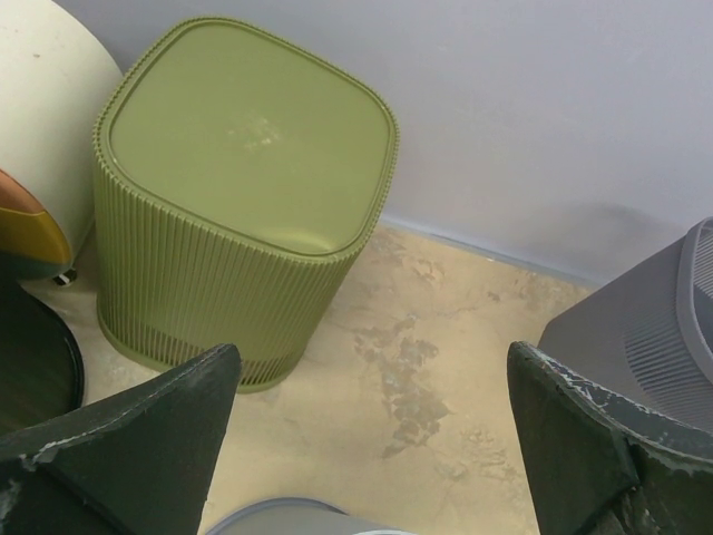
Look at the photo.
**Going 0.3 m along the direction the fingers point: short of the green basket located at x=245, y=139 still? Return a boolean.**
false

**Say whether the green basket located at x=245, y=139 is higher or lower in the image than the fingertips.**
higher

